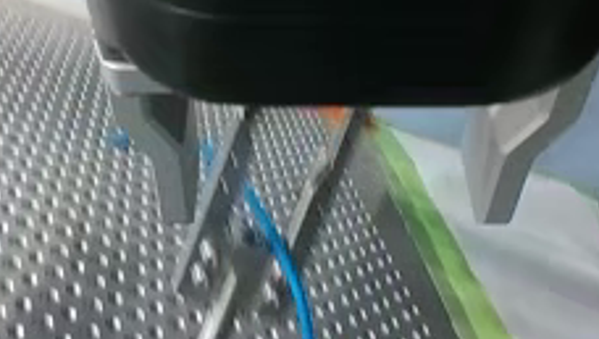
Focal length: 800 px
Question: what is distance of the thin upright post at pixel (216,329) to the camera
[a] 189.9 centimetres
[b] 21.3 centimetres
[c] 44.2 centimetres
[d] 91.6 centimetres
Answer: b

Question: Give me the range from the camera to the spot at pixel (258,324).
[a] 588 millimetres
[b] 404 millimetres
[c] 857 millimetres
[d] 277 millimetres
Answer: b

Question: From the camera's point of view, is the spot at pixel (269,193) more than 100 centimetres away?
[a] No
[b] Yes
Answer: a

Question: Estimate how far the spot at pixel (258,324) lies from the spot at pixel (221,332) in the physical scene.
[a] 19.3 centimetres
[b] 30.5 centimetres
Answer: a

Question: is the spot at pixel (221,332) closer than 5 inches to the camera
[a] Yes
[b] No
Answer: b

